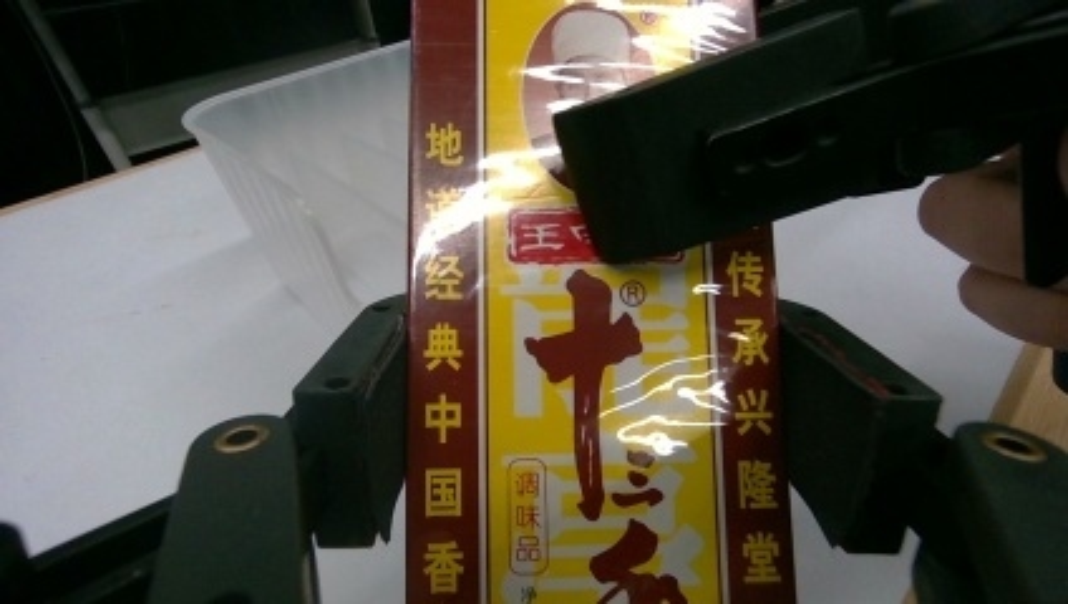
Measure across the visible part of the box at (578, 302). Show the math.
Actual span ≈ 5.4 cm
Opposite edges: (411, 302), (774, 302)
Span in the image = 774 − 411 = 363 px
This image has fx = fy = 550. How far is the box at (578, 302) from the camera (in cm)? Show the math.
Distance from the camera = focal length × actual span / span in the image = 550 × 5.4 / 363 = 8.2 cm
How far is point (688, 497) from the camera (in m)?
0.078
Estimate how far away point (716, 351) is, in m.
0.080
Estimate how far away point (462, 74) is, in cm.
8.4
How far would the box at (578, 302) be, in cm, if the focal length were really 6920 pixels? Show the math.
Distance from the camera = focal length × actual span / span in the image = 6920 × 5.4 / 363 = 102.9 cm
